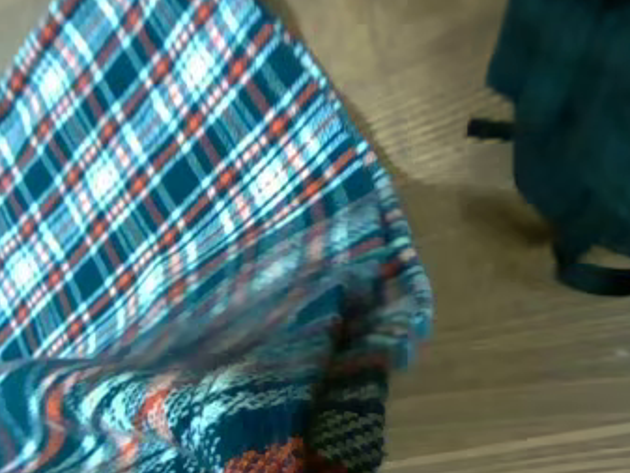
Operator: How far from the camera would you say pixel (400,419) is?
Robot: 276 mm or so.
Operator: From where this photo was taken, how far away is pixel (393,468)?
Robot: The camera is 279 mm from pixel (393,468).
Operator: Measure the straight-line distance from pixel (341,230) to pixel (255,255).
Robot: approx 47 mm
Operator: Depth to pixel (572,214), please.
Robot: Estimated at 196 mm.
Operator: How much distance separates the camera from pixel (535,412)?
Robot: 252 mm or so.
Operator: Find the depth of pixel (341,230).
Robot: Around 272 mm.
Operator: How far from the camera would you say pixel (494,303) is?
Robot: About 257 mm from the camera.
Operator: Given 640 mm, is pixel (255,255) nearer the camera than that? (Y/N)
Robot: Y
